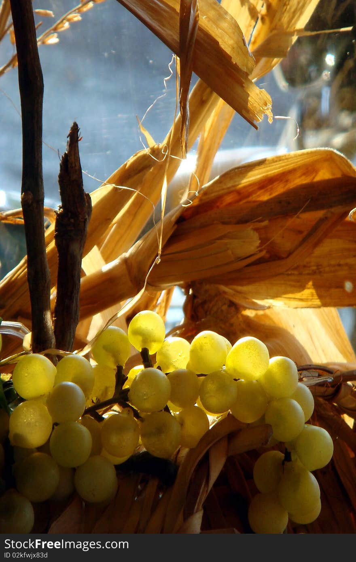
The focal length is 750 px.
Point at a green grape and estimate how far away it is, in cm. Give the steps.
Position in the image: (298, 489)
Endpoints: (292, 461), (304, 514)
Apparent size = sqrt((304 - 292)^2 + (514 - 461)^2) = 54 px
Real size: about 2.2 cm
Distance from the camera = focal length * real size / apparent size = 750 * 2.2 / 54 = 30.6 cm
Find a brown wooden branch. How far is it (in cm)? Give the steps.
Position in the image: (69, 242)
Endpoints: (66, 350), (74, 122)
Apparent size = sqrt((74 - 66)^2 + (350 - 122)^2) = 228 px
Real size: about 9.8 cm
Distance from the camera = focal length * real size / apparent size = 750 * 9.8 / 228 = 32.2 cm
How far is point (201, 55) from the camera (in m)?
0.354
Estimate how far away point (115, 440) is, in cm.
29.9
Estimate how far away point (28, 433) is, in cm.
29.2
